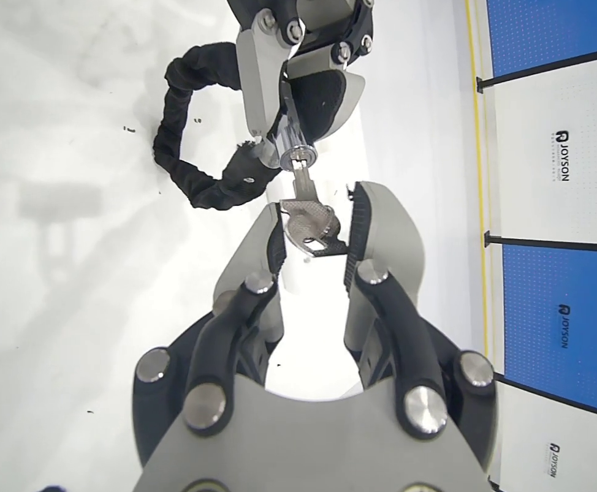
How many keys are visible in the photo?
One key
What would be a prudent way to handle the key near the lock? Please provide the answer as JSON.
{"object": "key", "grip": "hold the flat head firmly between the fingers", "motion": "keep the key aligned with the lock and turn it gently", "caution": "avoid bending or forcing the key"}
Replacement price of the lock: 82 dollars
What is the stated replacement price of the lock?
82 dollars
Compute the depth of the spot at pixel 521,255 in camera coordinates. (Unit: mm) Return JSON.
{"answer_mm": 2754}
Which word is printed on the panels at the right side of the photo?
JOYSON
